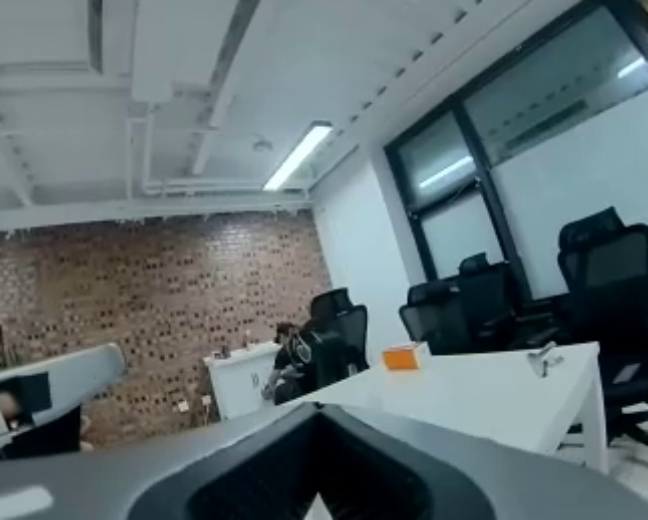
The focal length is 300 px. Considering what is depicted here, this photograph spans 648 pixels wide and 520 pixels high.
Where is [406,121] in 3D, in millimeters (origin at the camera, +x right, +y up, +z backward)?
(841, 1413, -2861)

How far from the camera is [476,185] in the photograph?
2.510 meters

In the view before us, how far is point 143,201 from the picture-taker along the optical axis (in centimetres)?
295.8

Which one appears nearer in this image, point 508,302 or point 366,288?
point 508,302

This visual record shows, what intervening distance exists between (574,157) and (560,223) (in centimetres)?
51.7

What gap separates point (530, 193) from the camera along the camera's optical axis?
214.9cm

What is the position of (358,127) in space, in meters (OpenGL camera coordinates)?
(0.367, 1.422, -3.067)

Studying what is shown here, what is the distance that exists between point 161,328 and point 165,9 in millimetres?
2726

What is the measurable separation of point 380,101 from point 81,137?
2790 mm

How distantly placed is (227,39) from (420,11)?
140.4 cm

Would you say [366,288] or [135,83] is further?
[366,288]

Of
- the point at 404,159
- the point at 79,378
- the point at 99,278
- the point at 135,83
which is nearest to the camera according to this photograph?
the point at 79,378

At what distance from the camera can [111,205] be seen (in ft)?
9.090

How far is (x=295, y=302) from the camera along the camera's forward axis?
3.707 m

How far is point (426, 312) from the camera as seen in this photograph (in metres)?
2.200

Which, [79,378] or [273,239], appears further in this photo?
[273,239]

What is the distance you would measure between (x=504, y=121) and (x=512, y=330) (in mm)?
1728

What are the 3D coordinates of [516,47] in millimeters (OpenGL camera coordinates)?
(1590, 1747, -1923)

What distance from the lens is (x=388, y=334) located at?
10.564ft

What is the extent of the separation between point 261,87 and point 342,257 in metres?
2.169

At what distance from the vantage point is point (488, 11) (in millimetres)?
1709

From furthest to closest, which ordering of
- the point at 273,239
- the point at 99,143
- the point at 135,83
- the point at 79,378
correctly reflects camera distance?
the point at 273,239
the point at 99,143
the point at 135,83
the point at 79,378

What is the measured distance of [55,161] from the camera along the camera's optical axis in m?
2.210
